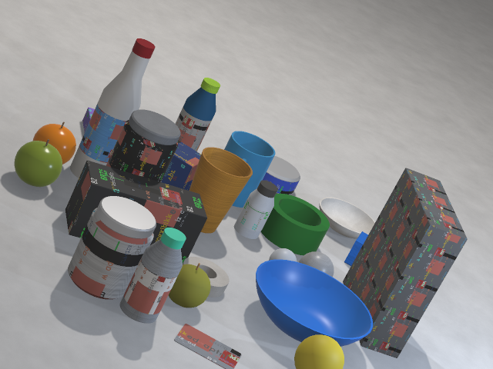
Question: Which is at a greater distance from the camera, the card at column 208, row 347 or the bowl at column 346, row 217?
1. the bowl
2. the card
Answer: 1

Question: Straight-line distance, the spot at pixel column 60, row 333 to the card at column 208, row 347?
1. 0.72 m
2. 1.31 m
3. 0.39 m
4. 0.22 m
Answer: 4

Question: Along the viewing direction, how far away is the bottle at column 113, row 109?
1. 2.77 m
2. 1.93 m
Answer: 2

